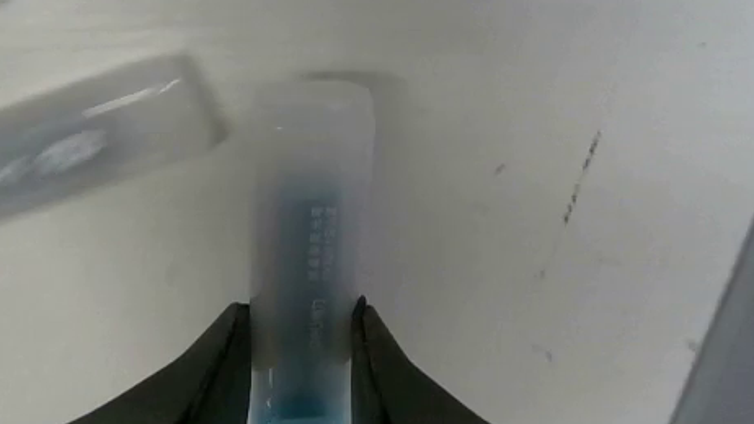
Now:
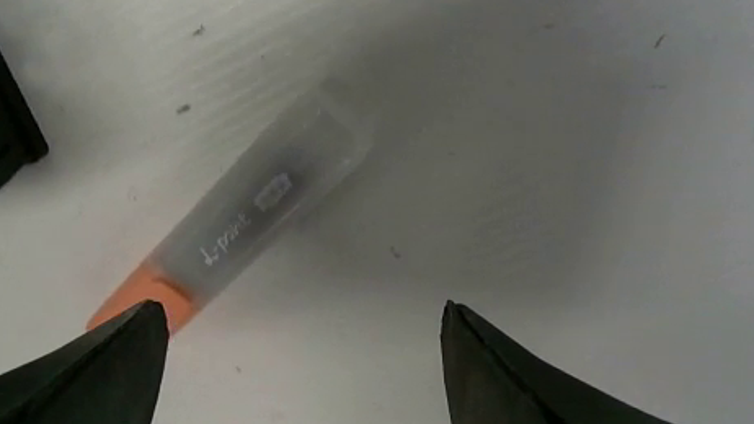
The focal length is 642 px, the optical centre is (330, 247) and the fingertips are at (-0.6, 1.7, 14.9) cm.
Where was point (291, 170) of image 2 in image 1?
[111, 130]
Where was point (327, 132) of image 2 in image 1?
[167, 112]
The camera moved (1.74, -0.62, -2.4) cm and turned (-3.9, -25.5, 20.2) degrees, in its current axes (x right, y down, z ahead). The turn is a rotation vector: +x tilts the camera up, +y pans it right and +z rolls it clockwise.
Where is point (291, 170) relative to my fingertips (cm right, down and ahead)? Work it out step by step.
In image 1: (111, 130)
Lens distortion: small
With the camera's turn undone = (111, 130) rotated by (3.9, 25.5, -20.2) degrees = (366, 123)
Parallax in x = 366 − 291 = 75 px
Pixels from centre = 366 − 330 = 36 px
Depth = (focal length × move right − pixels from centre × move ahead) ÷ parallax = (642 × 1.74 − 36 × (-2.4)) ÷ 75 = (1117.08 − (-86.4)) ÷ 75 = 1203.48 ÷ 75 = 16.0 cm
Right of the camera = (x − centre x) × depth ÷ focal length = (291 − 330) × 16.0 ÷ 642 = -1.0 cm
Down from the camera = (y − centre y) × depth ÷ focal length = (170 − 247) × 16.0 ÷ 642 = -1.9 cm
From the fingertips = (right, down, depth) − fingertips = (-1.0, -1.9, 16.0) − (-0.6, 1.7, 14.9) = (-0.4, -3.6, 1.1) cm
Between the fingers? no
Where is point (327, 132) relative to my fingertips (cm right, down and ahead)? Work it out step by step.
In image 1: (167, 112)
Lens distortion: small
With the camera's turn undone = (167, 112) rotated by (3.9, 25.5, -20.2) degrees = (407, 84)
Parallax in x = 407 − 327 = 80 px
Pixels from centre = 407 − 330 = 77 px
Depth = (focal length × move right − pixels from centre × move ahead) ÷ parallax = (642 × 1.74 − 77 × (-2.4)) ÷ 80 = (1117.08 − (-184.8)) ÷ 80 = 1301.88 ÷ 80 = 16.3 cm
Right of the camera = (x − centre x) × depth ÷ focal length = (327 − 330) × 16.3 ÷ 642 = -0.1 cm
Down from the camera = (y − centre y) × depth ÷ focal length = (132 − 247) × 16.3 ÷ 642 = -2.9 cm
From the fingertips = (right, down, depth) − fingertips = (-0.1, -2.9, 16.3) − (-0.6, 1.7, 14.9) = (0.5, -4.6, 1.4) cm
Between the fingers? no
